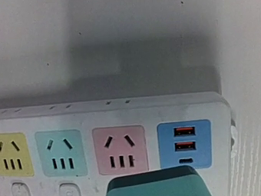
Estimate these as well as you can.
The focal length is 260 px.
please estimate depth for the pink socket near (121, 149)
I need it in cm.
~17.1 centimetres
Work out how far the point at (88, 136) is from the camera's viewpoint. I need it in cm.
~17.1 centimetres
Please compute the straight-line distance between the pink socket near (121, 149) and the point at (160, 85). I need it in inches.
~2.2 inches
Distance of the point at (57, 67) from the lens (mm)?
~196 millimetres
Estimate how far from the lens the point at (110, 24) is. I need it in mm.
~186 millimetres
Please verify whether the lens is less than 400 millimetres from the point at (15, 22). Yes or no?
yes
